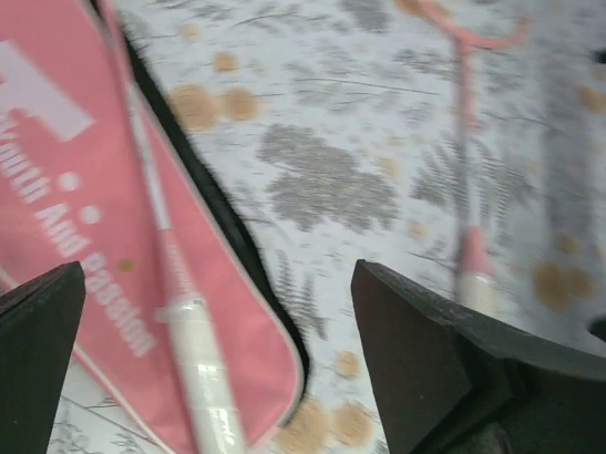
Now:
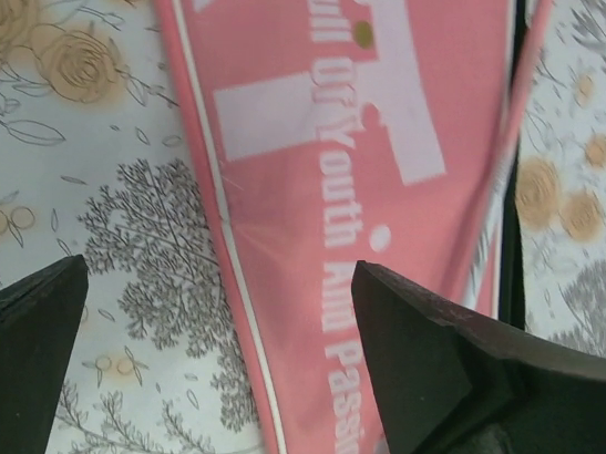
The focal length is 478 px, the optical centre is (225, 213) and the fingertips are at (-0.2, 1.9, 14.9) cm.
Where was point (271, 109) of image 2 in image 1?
out of view
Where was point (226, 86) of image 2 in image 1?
out of view
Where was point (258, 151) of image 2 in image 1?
out of view
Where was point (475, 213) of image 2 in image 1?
[130, 134]
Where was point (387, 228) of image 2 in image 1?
[70, 172]
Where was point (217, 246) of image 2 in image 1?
out of view
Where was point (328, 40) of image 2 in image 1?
out of view
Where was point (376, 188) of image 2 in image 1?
[45, 152]
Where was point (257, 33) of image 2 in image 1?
out of view
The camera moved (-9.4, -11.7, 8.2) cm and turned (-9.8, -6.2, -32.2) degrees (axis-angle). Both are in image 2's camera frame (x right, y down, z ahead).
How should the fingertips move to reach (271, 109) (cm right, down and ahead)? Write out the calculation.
Match in image 1: out of view, so can't triangulate
Depth by eye: about 18.7 cm
Right of the camera = (x - centre x) * depth / focal length = (271 - 225) * 18.7 / 478 = 1.8 cm
Down from the camera = (y - centre y) * depth / focal length = (109 - 213) * 18.7 / 478 = -4.1 cm
Offset = (right, down, depth) - fingertips = (1.8, -4.1, 18.7) - (-0.2, 1.9, 14.9) = (2.0, -6.0, 3.8) cm
Would the fingertips close on that exact spot? no
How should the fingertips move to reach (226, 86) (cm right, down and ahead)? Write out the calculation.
Match in image 1: out of view, so can't triangulate
Depth by eye: about 18.4 cm
Right of the camera = (x - centre x) * depth / focal length = (226 - 225) * 18.4 / 478 = 0.0 cm
Down from the camera = (y - centre y) * depth / focal length = (86 - 213) * 18.4 / 478 = -4.9 cm
Offset = (right, down, depth) - fingertips = (0.0, -4.9, 18.4) - (-0.2, 1.9, 14.9) = (0.2, -6.8, 3.5) cm
Would the fingertips close on that exact spot? no
